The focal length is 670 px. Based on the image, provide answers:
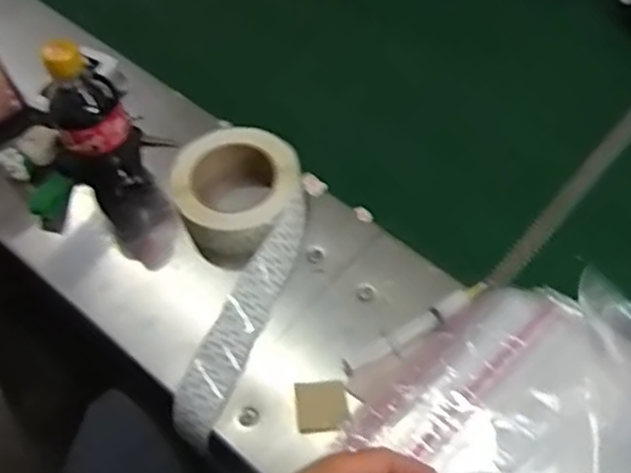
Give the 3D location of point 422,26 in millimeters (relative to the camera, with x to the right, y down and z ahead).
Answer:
(139, -269, 882)

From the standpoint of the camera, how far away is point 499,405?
18.82 inches

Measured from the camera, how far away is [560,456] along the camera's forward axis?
1.495ft

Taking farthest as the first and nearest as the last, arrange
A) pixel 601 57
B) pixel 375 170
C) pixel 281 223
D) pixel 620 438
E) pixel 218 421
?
pixel 375 170
pixel 601 57
pixel 281 223
pixel 218 421
pixel 620 438

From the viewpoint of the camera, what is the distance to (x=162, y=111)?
739 mm

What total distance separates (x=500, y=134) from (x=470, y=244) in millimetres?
138

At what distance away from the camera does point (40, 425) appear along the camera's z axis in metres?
0.973

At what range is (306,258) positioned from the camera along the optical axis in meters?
0.617

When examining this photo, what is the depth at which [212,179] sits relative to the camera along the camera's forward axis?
65.7 centimetres

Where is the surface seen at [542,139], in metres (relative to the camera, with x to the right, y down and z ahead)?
(0.269, -0.114, 0.799)

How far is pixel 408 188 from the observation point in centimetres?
85.3

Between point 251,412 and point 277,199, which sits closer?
point 251,412

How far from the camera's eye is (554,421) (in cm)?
46.8

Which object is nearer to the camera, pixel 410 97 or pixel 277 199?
pixel 277 199

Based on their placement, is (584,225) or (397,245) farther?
(584,225)

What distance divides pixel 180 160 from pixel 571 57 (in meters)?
0.466

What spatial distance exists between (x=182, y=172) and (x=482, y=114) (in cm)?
38.5

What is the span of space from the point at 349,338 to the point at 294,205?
0.130 m

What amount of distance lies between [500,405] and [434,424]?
0.050 metres

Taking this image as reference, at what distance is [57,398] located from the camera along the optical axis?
982mm

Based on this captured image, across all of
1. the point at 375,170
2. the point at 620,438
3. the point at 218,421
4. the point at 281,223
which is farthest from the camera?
the point at 375,170

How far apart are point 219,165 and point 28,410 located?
569mm

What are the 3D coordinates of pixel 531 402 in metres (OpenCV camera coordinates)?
(0.158, 0.121, 0.477)
